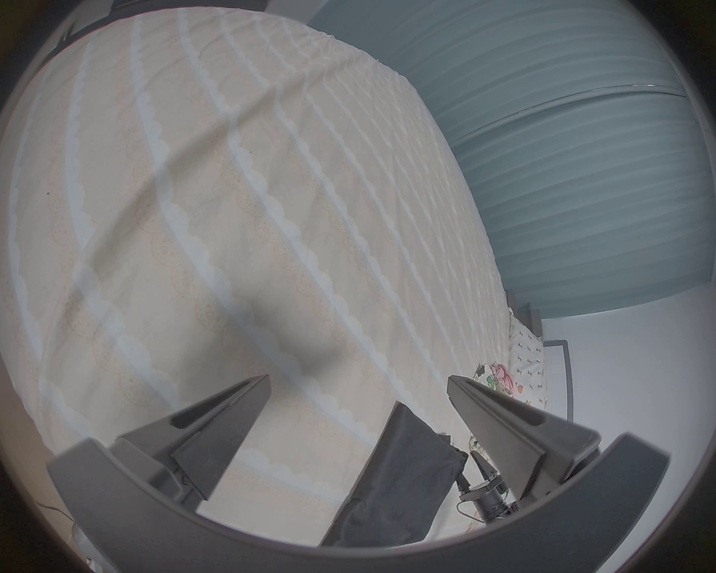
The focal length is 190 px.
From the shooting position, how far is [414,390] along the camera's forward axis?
0.260 metres

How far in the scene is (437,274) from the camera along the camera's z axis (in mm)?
367

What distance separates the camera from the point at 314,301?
17.5cm

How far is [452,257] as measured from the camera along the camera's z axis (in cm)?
44.8

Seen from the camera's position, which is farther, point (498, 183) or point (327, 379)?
point (498, 183)

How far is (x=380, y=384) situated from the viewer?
21.6cm

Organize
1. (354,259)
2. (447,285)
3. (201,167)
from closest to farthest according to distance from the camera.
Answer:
(201,167) < (354,259) < (447,285)

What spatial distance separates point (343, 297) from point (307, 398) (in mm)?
103

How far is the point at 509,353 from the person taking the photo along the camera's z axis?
0.986 m

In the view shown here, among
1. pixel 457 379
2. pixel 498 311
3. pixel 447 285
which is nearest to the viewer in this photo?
pixel 457 379

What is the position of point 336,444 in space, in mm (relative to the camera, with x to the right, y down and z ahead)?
(-21, 158, 160)

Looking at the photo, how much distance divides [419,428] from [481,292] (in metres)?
0.550

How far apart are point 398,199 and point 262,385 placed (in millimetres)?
324

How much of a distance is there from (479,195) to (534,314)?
116.6 cm

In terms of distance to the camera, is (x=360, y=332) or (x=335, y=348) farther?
(x=360, y=332)

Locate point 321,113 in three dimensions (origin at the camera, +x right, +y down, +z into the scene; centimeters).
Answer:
(-5.2, -24.9, 21.8)

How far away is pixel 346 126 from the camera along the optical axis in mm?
251

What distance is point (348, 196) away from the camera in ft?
0.744

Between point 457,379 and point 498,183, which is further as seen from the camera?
point 498,183

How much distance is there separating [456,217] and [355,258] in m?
0.498

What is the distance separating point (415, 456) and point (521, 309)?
189.7 centimetres

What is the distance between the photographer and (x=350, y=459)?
0.167 m

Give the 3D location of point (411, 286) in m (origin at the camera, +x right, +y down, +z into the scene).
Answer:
(0.084, 0.000, 0.293)
